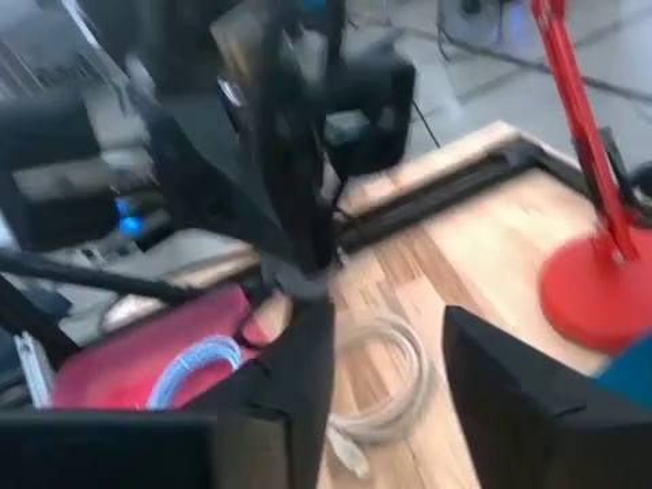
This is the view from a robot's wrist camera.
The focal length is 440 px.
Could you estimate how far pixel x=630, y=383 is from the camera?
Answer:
Roughly 32.3 cm
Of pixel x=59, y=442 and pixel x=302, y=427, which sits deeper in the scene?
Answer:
Pixel x=302, y=427
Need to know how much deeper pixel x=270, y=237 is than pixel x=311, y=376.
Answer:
Roughly 8.2 cm
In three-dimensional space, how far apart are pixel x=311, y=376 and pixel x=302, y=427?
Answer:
Roughly 0.8 cm
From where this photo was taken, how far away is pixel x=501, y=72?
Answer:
Roughly 310.5 cm
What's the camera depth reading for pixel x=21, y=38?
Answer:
Roughly 341.4 cm
